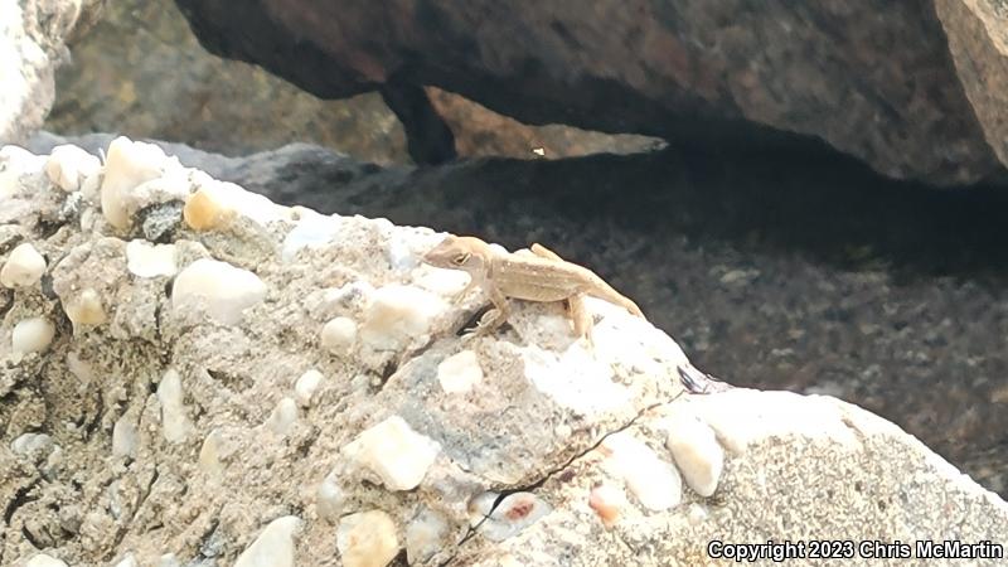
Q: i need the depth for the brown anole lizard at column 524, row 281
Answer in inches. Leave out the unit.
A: 24.6
